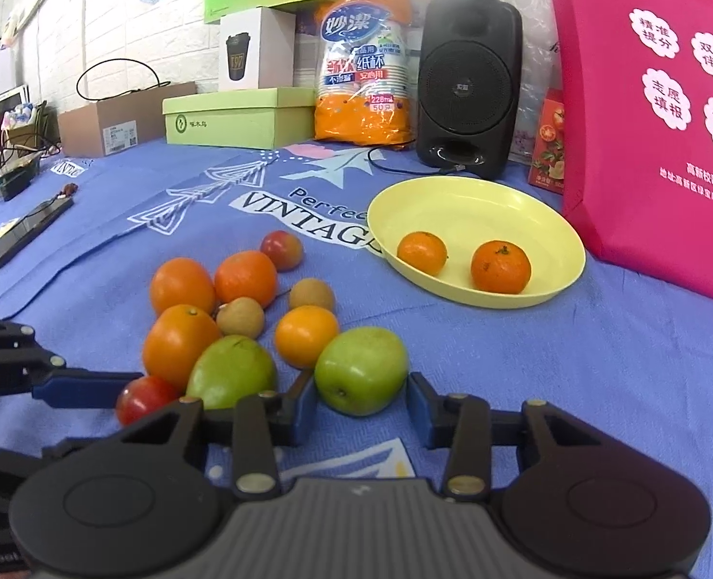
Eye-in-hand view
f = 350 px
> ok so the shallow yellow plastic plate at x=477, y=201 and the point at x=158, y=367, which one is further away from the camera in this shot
The farther one is the shallow yellow plastic plate at x=477, y=201.
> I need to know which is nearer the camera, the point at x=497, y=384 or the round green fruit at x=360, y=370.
It looks like the round green fruit at x=360, y=370 is nearer.
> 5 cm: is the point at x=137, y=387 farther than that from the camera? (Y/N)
Y
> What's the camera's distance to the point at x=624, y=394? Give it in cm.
I'd estimate 16.1 cm.
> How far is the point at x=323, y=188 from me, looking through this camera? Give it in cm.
Close to 37.5 cm.
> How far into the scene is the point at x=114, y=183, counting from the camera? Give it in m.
Close to 0.419 m.
